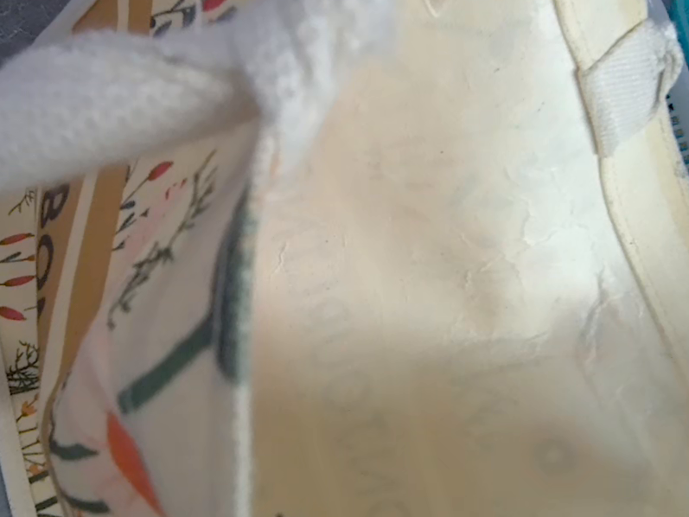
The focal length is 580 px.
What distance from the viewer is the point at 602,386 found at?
0.291 m

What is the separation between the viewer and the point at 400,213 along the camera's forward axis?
0.866ft

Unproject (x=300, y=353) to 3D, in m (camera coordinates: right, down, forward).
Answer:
(-0.020, 0.037, 0.249)

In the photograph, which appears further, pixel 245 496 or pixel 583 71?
pixel 583 71

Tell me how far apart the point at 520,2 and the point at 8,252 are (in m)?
0.257

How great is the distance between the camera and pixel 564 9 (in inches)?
9.34

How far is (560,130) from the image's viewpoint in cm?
27.2

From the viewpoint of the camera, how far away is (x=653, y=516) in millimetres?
274

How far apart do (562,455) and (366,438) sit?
8.7 centimetres

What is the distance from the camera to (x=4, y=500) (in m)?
0.264

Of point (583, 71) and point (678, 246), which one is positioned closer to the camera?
point (583, 71)

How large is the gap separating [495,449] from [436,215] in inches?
3.88

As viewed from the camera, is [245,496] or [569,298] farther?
[569,298]

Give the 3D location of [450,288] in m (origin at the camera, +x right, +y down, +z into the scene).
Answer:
(0.046, 0.012, 0.275)

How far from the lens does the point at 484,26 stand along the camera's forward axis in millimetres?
235

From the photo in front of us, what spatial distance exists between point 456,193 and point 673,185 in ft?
0.359

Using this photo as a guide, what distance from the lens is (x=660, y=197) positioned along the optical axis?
0.299 m

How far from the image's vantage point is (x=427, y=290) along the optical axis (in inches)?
10.67

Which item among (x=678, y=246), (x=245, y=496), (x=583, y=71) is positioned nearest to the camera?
(x=245, y=496)

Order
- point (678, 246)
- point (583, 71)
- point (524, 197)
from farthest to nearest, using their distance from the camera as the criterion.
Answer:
1. point (678, 246)
2. point (524, 197)
3. point (583, 71)

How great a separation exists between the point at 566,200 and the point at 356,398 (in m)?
0.130

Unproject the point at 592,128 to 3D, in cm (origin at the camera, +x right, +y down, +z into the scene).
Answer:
(10.7, -5.5, 27.7)

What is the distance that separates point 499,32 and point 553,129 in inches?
2.08
